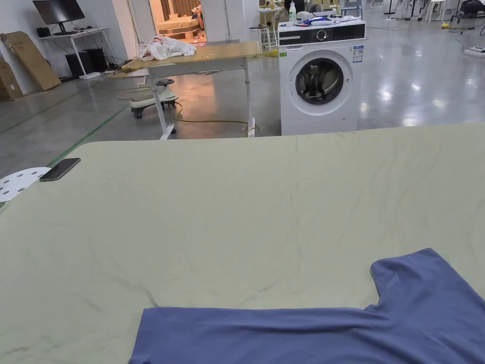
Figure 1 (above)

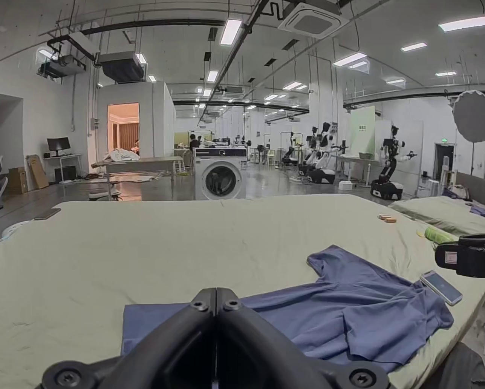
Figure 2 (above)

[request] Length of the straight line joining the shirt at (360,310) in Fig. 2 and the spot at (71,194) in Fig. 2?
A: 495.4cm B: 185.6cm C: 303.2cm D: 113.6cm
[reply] A
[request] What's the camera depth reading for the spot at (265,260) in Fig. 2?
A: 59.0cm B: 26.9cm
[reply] A
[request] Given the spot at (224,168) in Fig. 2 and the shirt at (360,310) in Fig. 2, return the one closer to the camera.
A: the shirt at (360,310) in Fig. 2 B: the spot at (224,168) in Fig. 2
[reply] A
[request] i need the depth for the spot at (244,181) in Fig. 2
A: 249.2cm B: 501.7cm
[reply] A
